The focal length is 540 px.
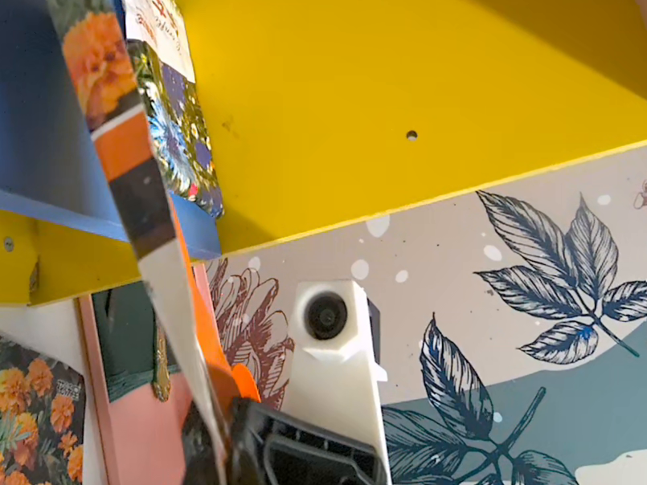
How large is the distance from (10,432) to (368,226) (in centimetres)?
50.6

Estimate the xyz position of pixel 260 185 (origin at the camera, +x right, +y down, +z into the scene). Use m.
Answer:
(-0.041, -0.034, 0.334)

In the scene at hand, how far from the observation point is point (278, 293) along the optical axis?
0.747 m

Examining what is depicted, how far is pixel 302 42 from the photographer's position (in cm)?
34.0

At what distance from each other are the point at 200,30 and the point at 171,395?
334 millimetres

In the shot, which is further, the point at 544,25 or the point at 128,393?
the point at 128,393

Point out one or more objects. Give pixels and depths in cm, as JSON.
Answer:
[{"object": "bag", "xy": [104, 71], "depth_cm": 10.0}]

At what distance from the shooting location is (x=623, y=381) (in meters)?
0.664

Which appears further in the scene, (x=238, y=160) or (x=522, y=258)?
(x=522, y=258)

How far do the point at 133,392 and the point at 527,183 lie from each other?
51.2cm

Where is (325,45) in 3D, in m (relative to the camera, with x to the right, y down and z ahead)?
(0.000, -0.117, 0.336)

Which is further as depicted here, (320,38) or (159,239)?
(320,38)

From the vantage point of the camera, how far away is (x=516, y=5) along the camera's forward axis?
12.54 inches

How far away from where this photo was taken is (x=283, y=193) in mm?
331

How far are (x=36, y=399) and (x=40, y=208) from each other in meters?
0.220

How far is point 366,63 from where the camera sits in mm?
330

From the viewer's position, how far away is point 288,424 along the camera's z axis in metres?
0.187

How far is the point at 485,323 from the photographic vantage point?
69.6 centimetres
